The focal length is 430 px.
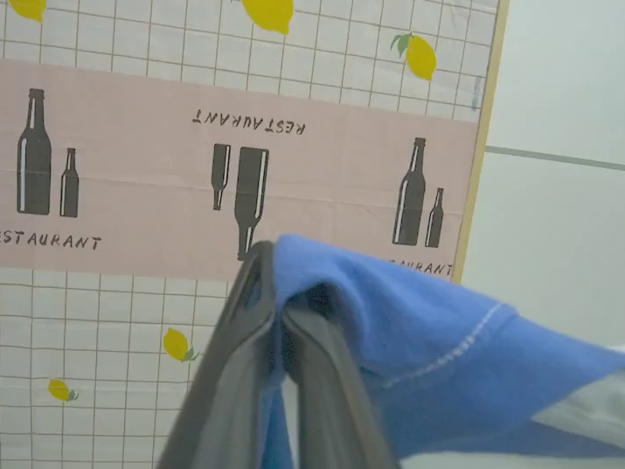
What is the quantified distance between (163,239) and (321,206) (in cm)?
25.6

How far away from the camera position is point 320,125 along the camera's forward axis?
67.5 centimetres

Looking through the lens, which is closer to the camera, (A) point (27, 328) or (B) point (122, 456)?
(A) point (27, 328)

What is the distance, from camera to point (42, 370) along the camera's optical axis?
638 millimetres

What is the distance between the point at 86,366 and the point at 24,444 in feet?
0.569

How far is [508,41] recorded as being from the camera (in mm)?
905

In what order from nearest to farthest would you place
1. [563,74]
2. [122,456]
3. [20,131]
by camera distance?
1. [20,131]
2. [122,456]
3. [563,74]

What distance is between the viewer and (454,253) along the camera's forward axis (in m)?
0.783

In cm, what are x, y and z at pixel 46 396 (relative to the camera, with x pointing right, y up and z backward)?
(-42.8, -26.3, -64.8)

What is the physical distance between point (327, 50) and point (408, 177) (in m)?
0.243

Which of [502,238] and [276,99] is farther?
[502,238]

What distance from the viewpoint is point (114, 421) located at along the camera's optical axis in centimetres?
68.4

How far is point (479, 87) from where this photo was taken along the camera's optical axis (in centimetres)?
73.4

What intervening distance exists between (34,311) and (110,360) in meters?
0.141

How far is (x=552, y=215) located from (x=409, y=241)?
0.463 m

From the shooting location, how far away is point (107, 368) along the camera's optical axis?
2.181ft

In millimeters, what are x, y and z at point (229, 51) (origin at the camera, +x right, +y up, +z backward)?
(-124, 272, -619)

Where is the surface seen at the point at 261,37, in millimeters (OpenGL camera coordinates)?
(-76, 295, -627)

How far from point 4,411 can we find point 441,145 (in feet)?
2.740

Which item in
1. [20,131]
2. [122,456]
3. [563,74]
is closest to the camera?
[20,131]

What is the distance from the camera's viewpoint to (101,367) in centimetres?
66.1

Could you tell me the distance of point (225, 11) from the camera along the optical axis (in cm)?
60.7
